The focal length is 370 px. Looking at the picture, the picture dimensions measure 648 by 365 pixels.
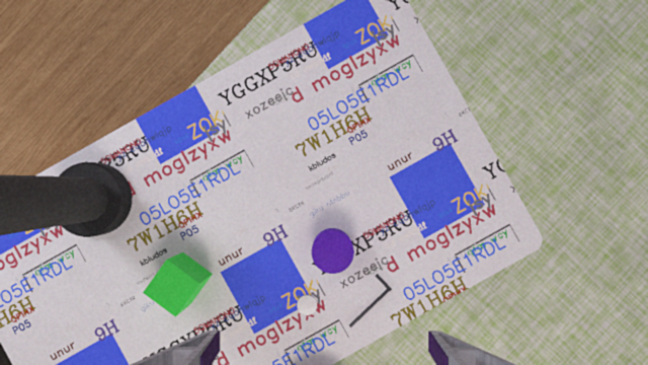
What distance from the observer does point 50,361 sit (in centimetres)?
45.7

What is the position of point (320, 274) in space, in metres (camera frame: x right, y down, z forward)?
(-0.004, 0.113, 0.454)

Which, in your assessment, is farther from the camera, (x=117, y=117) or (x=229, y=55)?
(x=117, y=117)

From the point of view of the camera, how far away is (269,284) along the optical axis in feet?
1.490

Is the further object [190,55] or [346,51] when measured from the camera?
[190,55]

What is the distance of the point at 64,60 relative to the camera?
1167 millimetres

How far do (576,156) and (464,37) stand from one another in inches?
7.90

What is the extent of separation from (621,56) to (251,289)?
536 millimetres

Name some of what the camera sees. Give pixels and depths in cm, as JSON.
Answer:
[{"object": "cube", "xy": [177, 283], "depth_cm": 41.0}, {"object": "cylinder", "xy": [332, 250], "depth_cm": 42.4}, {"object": "coin", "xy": [307, 304], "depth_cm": 45.1}, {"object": "hex key", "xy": [375, 302], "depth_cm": 44.8}]

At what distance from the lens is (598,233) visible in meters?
0.450

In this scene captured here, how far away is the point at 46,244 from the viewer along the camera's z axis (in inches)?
18.05

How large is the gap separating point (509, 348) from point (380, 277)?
180 millimetres

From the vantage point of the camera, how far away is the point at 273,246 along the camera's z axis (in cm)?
45.5

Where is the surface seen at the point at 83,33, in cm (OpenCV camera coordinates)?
(-76.0, -46.9, 116.7)

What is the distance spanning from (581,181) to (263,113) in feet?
1.308

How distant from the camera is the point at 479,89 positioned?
17.87 inches

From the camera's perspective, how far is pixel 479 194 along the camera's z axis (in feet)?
1.483
